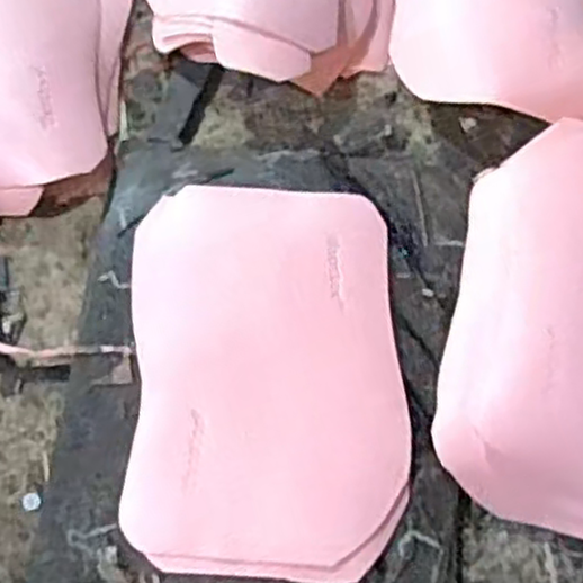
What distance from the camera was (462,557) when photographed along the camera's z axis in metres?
0.56

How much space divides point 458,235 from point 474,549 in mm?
217

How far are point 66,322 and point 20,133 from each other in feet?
0.46

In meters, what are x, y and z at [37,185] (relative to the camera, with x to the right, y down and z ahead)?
(-0.184, -0.077, 0.584)

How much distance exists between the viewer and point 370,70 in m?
0.66

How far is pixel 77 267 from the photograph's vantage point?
59.5cm

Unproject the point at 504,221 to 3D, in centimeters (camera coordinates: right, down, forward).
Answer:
(15.4, -5.1, 59.5)

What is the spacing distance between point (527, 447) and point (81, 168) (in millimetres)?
364

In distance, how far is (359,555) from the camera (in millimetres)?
535

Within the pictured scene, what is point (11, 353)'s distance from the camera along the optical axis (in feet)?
1.87

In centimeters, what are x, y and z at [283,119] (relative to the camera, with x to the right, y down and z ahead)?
(-0.7, -13.7, 64.4)

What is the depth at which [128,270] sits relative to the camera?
0.58 meters

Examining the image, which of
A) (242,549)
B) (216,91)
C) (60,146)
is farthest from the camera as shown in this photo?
(216,91)

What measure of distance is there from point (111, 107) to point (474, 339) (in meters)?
0.33

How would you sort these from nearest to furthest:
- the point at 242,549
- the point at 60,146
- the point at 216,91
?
the point at 242,549 < the point at 60,146 < the point at 216,91

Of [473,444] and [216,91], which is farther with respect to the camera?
[216,91]

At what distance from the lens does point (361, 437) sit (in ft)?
1.82

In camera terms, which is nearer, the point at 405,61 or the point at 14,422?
the point at 14,422

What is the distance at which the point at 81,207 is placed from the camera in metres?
0.62

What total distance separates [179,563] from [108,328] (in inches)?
6.33

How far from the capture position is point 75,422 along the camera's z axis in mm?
553

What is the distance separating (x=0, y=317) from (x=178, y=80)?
0.743ft

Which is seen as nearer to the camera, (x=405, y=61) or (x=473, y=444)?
(x=473, y=444)
